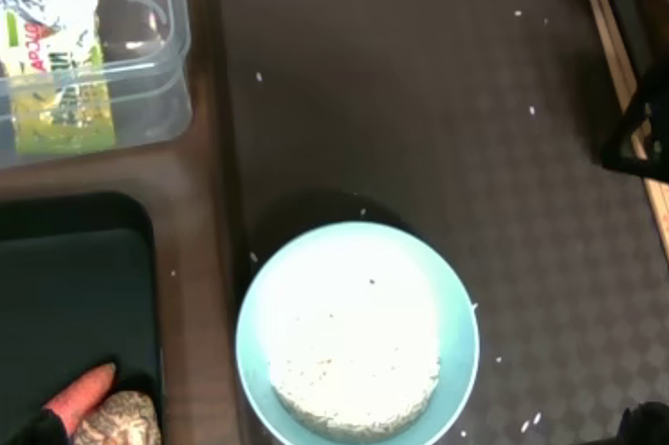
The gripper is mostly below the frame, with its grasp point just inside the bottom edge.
(1) Is the gripper pointing at the dark brown serving tray at (417, 96) tightly enough, meaning within 3 centimeters? Return a boolean.
Solution: False
(2) Ignoring left-right and up-down, how far ahead of the fingers along the gripper's pointing direction is the carrot?
Solution: Roughly 15 centimeters.
(3) How much more must the gripper move forward for its fingers to be level with the dark brown serving tray at (417, 96)?
Solution: Roughly 31 centimeters.
